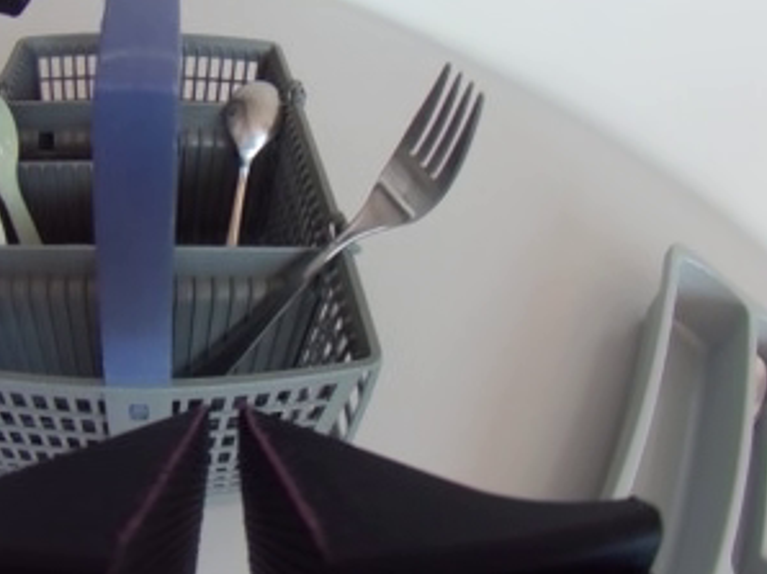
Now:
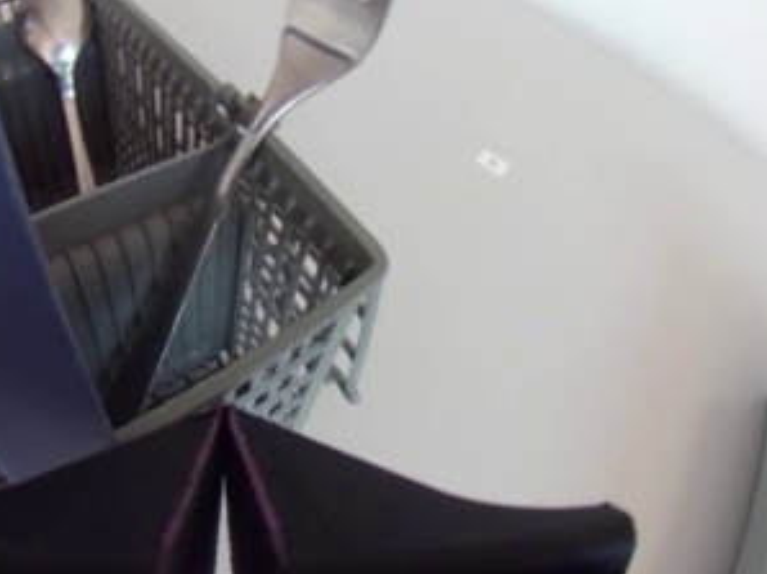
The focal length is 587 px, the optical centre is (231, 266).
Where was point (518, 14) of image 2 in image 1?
[443, 60]
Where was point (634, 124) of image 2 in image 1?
[532, 138]
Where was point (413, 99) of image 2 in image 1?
[357, 120]
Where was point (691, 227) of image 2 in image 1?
[575, 207]
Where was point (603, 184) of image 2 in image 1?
[502, 177]
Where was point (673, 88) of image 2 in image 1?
[572, 113]
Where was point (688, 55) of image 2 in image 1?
[583, 85]
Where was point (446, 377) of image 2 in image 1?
[384, 285]
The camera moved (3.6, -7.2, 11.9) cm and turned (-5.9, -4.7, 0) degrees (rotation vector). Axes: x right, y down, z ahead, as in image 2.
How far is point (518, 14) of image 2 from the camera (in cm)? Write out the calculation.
Match in image 1: (443, 60)
Lens distortion: too large to triangulate
Depth ≈ 45.2 cm
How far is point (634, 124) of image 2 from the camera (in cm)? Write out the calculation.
Match in image 1: (532, 138)
Lens distortion: too large to triangulate
Depth ≈ 36.4 cm
